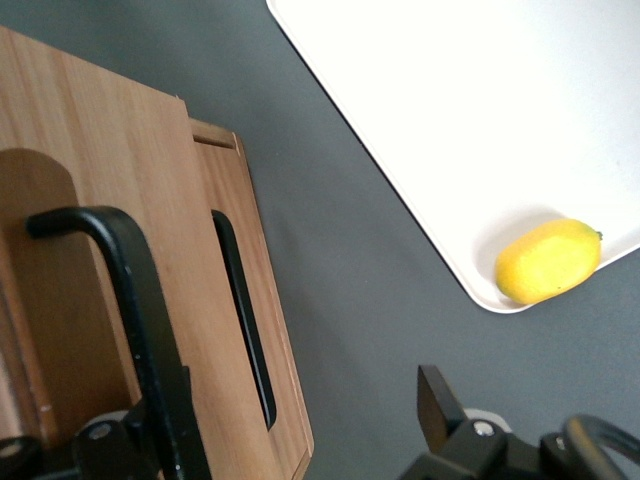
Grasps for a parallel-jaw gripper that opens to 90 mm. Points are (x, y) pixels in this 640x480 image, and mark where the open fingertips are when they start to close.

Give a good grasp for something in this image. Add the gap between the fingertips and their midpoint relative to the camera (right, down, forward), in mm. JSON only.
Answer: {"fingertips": [[520, 217], [563, 295]], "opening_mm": 74, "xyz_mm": [179, 13, 315]}

